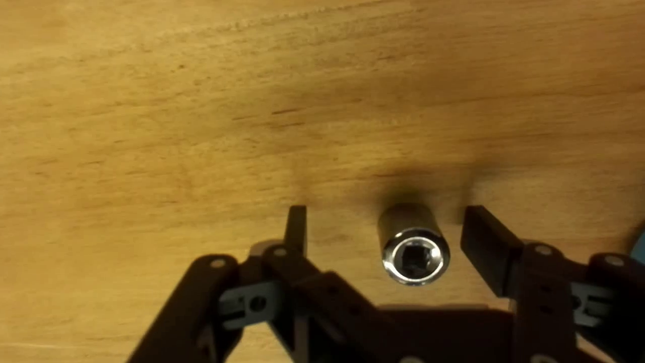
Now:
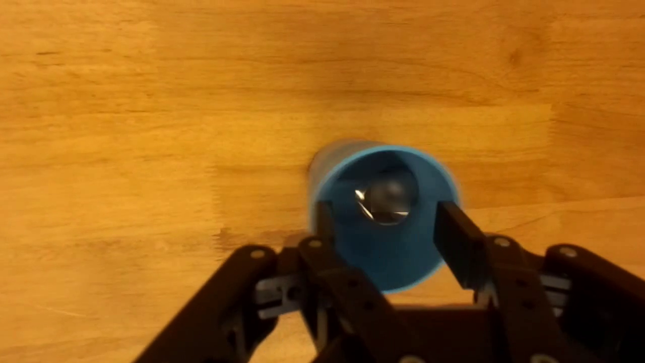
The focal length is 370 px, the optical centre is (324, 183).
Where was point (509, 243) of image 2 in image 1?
on the gripper
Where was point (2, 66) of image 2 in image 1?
[234, 132]
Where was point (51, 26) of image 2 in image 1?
[291, 76]
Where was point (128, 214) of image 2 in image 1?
hidden
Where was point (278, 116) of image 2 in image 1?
[585, 171]
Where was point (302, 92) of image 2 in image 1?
[629, 133]
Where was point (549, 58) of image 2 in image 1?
out of view
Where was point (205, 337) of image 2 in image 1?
on the gripper
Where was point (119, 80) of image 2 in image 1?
[368, 138]
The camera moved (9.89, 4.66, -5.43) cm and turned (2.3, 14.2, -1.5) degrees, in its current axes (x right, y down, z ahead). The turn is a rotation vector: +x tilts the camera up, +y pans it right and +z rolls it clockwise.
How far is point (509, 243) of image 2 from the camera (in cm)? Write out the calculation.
In image 1: it moves with the camera, so can't triangulate
Estimated depth ≈ 12.6 cm
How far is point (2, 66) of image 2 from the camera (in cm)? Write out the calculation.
In image 1: (234, 132)
Lens distortion: small
Corrected for the turn = (234, 132) rotated by (-2.3, -14.2, 1.5) degrees = (130, 139)
Shift in x = 130 − 2 = 128 px
Pixels from centre = 130 − 324 = -194 px
Depth = (focal length × move right − pixels from centre × move ahead) ÷ shift = (370 × 9.89 − (-194) × (-5.43)) ÷ 128 = (3659.3 − 1053.42) ÷ 128 = 2605.88 ÷ 128 = 20.4 cm
